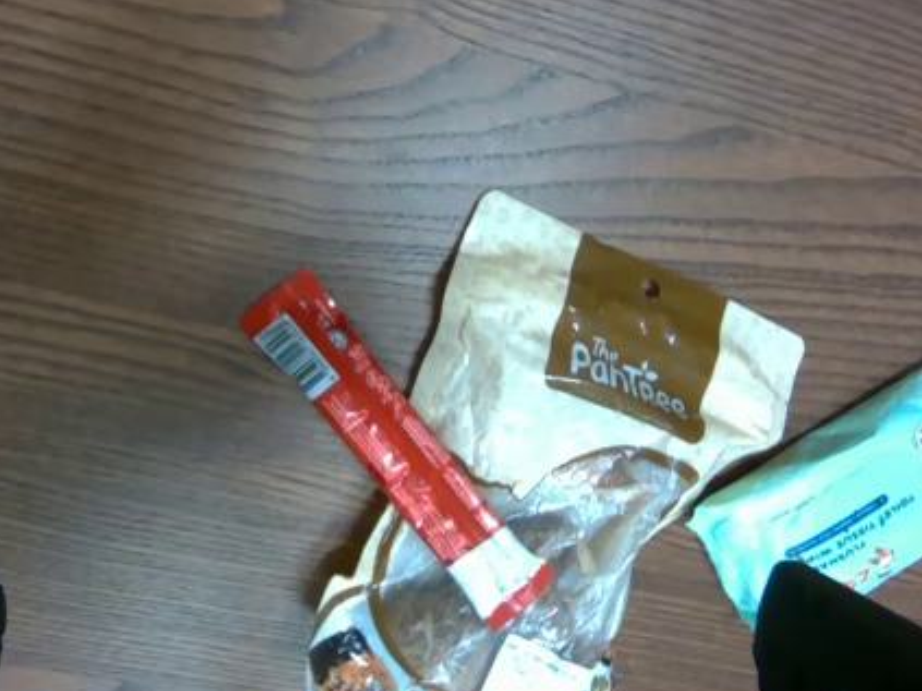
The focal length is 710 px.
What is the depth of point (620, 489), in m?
0.278
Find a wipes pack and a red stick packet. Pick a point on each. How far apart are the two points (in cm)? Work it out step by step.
Wipes pack: pixel (857, 491), depth ≈ 29.4 cm
Red stick packet: pixel (389, 447), depth ≈ 26.8 cm
Difference in the image plane ≈ 19.8 cm
Depth difference = 29.4 − 26.8 = 2.6 cm
Total distance = √(difference in the image plane² + depth difference²) = √(19.8² + 2.6²) = 20.0 cm
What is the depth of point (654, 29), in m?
0.261
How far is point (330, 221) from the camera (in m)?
0.263
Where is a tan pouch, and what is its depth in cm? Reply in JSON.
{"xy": [607, 426], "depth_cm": 26.3}
